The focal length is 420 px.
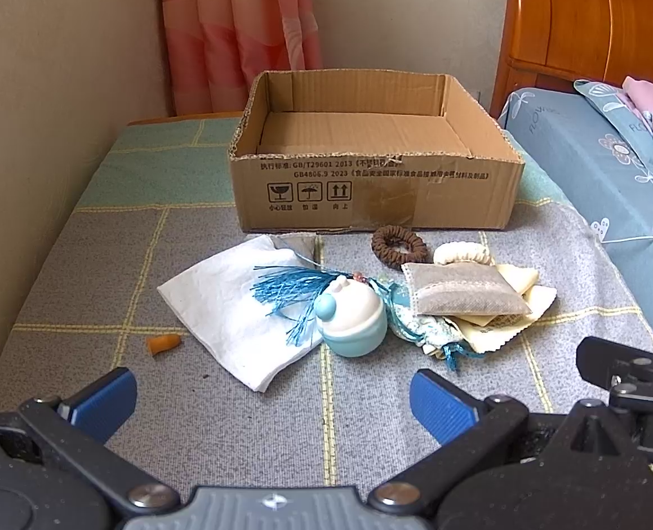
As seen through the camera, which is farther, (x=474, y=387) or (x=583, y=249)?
(x=583, y=249)

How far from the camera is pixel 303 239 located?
0.347 metres

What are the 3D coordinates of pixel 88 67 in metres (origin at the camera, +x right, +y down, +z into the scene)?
(-0.302, -0.264, 0.441)

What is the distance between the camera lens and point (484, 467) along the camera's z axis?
2.91 inches

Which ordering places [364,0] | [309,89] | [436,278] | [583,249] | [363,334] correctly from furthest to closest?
1. [364,0]
2. [309,89]
3. [583,249]
4. [436,278]
5. [363,334]

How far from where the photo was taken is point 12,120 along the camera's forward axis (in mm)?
293

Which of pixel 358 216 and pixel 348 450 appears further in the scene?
pixel 358 216

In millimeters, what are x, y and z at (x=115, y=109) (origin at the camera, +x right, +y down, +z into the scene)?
(-306, -234, 535)

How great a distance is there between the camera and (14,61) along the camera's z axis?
11.08 inches

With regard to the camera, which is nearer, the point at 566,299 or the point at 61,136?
the point at 566,299

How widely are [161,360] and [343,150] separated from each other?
0.298 meters

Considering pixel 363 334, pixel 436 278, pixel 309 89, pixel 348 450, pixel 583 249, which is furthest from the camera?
pixel 309 89

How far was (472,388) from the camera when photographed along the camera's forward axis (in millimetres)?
266

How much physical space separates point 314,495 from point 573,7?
1413 millimetres

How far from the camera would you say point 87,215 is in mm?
387

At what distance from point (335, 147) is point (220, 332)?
0.265 metres

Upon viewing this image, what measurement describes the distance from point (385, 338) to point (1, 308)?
32.4cm

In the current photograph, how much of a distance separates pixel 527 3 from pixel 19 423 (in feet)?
4.376

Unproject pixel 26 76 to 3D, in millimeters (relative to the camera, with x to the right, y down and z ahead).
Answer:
(-290, -192, 306)

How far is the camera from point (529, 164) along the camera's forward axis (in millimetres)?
495

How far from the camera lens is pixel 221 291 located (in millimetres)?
298

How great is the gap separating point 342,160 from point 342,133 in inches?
7.21

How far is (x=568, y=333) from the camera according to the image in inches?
11.78
